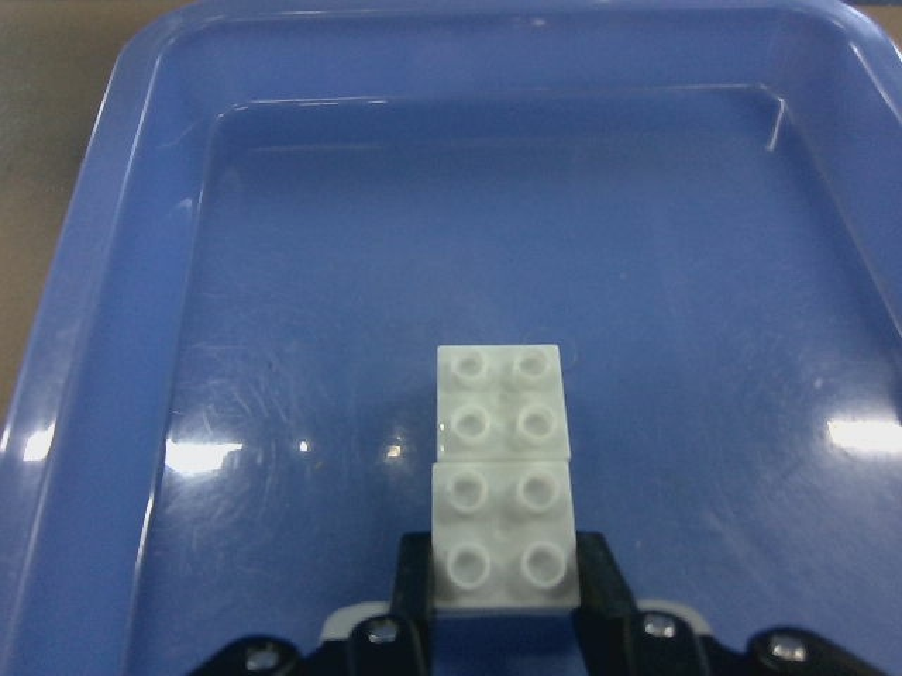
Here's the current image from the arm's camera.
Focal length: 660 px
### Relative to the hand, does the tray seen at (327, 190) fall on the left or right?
Left.

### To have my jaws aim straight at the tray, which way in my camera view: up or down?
Up.

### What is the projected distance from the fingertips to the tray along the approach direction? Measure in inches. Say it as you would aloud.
Three inches.

